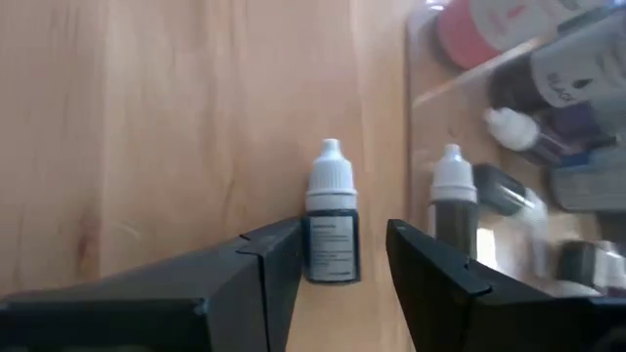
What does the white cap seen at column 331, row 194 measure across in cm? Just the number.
1.4

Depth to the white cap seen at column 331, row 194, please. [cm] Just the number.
10.1

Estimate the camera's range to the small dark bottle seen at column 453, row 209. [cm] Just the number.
11.6

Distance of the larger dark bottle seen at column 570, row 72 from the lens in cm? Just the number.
13.4

